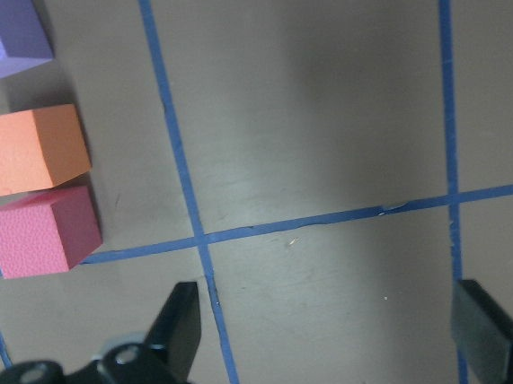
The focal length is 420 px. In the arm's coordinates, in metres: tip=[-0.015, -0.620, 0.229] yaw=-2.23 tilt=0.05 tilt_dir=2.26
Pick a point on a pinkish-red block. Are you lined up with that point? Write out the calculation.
Pinkish-red block: pixel (48, 229)
Spot straight below the gripper: (316, 162)
Offset right in the picture ≈ -0.217 m
Offset up in the picture ≈ -0.040 m
Picture right, in the arm's axes = (cos(yaw), sin(yaw)) = (cos(-2.23), sin(-2.23)) = (-0.612, -0.790)
Picture up, in the arm's axes = (-sin(yaw), cos(yaw)) = (0.790, -0.612)
Move = offset right · picture right + offset up · picture up = -0.217 · (-0.612, -0.790) + (-0.040) · (0.790, -0.612) = (0.101, 0.196) m
Target = tip + move = (-0.015, -0.620) + (0.101, 0.196) = (0.086, -0.424) m
Distance to move = √(0.101² + 0.196²) = 0.220 m
Lined up (within 0.02 m)? 0.220 ≥ 0.02, so no
